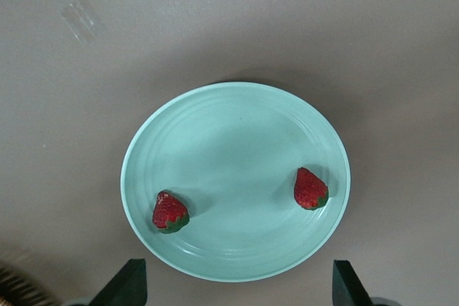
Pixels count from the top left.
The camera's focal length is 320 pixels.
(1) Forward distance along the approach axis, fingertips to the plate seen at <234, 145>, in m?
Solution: Close to 0.121 m.
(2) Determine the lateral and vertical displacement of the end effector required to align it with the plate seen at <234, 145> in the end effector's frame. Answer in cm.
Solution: It's 1.3 cm to the left and 5.4 cm up.
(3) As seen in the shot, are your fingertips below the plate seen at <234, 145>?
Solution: Yes.
